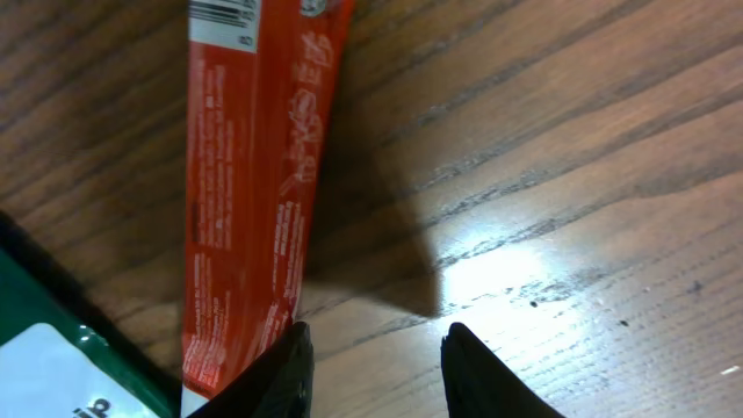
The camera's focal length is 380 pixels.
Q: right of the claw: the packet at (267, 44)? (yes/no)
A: No.
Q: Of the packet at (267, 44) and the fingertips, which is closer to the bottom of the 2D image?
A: The fingertips.
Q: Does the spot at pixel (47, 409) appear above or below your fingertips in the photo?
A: Below.
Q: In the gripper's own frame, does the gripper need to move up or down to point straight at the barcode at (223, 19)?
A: Up.
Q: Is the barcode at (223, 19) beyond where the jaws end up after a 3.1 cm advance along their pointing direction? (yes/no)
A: No.
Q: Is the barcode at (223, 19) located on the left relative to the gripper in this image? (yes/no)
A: Yes.
